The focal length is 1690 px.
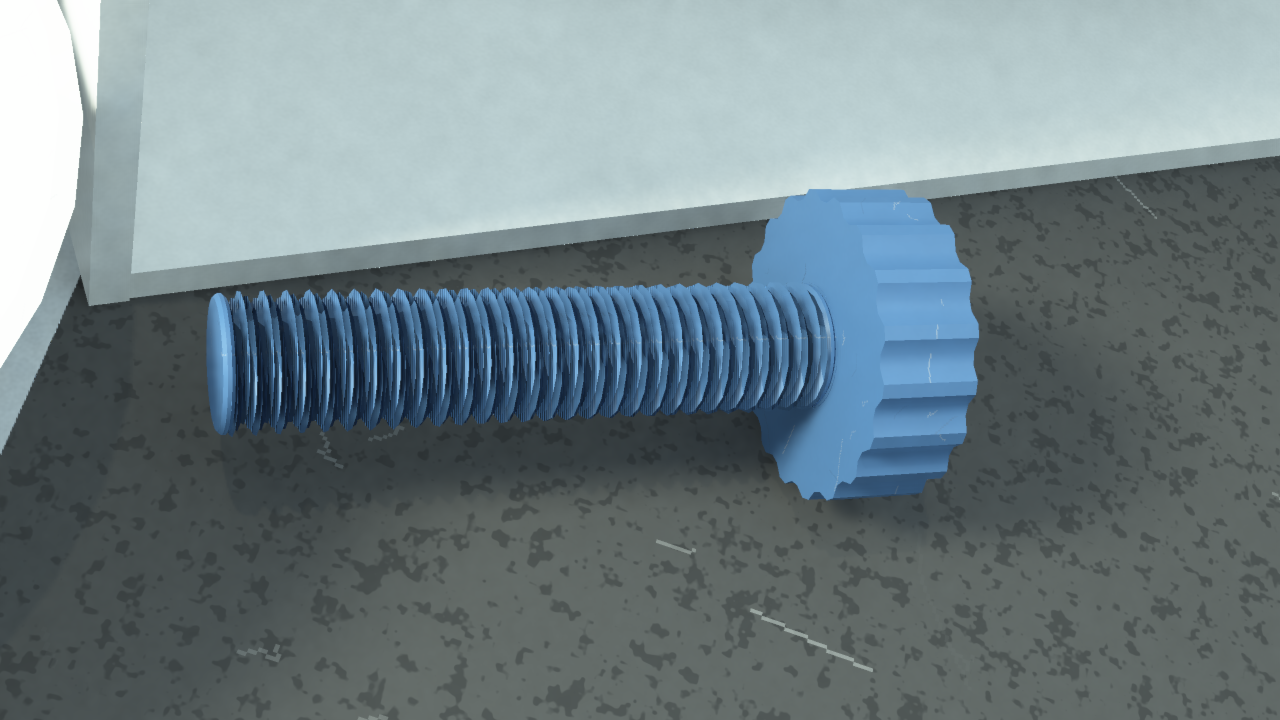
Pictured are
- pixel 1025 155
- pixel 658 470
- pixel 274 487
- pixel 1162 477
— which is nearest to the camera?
pixel 274 487

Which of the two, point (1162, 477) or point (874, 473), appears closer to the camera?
point (874, 473)

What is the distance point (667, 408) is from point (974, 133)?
0.112m

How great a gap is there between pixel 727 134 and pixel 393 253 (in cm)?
7.0

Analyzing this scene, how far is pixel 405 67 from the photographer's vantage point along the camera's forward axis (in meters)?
0.298

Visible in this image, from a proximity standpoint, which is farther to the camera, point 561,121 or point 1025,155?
point 1025,155

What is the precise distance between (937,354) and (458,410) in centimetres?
6.9

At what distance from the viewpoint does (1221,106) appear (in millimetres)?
358

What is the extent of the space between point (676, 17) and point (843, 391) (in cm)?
10.6

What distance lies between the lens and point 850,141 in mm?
319

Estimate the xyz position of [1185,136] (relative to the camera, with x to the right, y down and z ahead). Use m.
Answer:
(0.112, -0.046, 0.348)

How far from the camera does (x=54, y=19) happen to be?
231 mm

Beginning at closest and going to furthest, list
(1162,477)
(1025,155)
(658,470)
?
(658,470), (1162,477), (1025,155)

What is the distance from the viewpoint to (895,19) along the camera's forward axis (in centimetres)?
34.5

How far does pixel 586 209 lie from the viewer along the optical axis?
0.289m

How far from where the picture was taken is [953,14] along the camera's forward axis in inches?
13.83

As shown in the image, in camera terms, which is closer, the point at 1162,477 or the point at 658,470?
the point at 658,470

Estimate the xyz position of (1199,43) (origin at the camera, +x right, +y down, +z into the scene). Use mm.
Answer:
(122, -69, 370)

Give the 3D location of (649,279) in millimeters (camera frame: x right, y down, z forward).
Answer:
(2, -14, 293)

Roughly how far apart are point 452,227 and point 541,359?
0.050 m

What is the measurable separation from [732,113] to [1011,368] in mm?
69

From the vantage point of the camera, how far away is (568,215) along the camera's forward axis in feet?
0.943

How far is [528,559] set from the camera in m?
0.252
